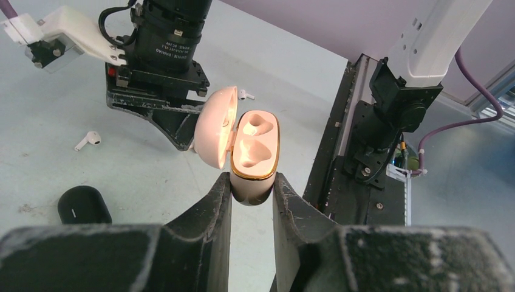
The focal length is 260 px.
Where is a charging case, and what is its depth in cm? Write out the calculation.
Location: (251, 141)
Edge pixels: (207, 101), (274, 179)
Size in pixels = √((274 - 207)² + (179 - 101)²) = 103 px
True size ≈ 4.7 cm
Depth = focal length × true size / size in pixels = 260 × 4.7 / 103 = 11.9 cm
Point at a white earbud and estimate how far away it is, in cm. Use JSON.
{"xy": [92, 138], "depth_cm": 32.5}
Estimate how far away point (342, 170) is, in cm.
40.6
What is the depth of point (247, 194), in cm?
12.3
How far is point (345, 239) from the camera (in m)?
0.038
